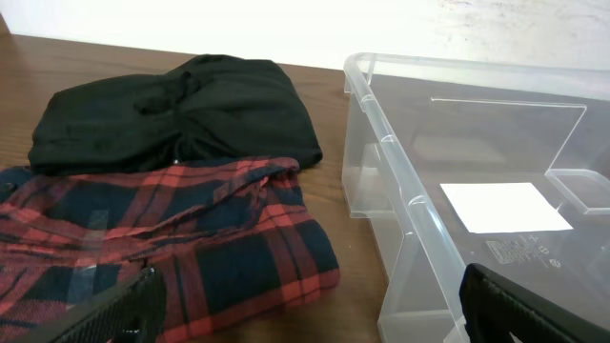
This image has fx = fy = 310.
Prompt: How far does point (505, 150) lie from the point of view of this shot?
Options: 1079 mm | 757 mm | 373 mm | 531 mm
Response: 373 mm

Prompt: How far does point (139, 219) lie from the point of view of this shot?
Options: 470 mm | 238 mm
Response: 238 mm

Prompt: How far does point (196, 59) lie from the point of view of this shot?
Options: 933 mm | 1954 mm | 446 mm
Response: 446 mm

